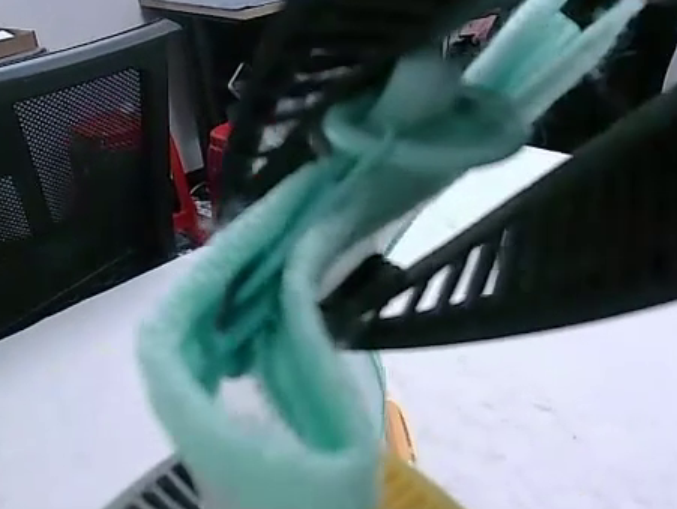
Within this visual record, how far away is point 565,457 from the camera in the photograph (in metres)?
0.367

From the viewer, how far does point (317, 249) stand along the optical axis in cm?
9.7

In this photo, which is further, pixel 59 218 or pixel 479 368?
pixel 59 218

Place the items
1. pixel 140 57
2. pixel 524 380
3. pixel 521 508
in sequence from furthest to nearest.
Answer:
pixel 140 57 > pixel 524 380 > pixel 521 508

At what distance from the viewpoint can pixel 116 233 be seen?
75.4 cm

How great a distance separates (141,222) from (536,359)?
495mm

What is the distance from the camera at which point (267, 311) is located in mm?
97

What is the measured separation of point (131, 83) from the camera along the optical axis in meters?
0.659

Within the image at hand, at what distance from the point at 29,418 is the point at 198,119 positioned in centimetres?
162.6

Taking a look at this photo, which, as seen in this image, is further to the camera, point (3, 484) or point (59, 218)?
point (59, 218)

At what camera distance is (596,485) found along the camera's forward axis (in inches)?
13.73

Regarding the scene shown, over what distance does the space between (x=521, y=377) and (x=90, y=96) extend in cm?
45.8

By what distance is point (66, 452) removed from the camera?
40.9cm

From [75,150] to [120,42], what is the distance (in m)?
0.110

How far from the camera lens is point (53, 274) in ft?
2.307

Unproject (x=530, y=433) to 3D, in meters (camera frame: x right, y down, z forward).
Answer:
(0.109, 0.102, 0.385)

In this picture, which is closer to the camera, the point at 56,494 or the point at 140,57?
the point at 56,494

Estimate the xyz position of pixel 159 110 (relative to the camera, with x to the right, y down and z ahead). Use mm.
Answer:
(-184, -148, 703)

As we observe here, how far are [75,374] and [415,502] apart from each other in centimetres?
42.0

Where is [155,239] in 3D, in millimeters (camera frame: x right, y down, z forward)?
(-217, -18, 798)

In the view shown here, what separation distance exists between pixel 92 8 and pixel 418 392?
191.3 centimetres

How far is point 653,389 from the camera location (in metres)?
0.407

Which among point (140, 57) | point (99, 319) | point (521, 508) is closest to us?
point (521, 508)
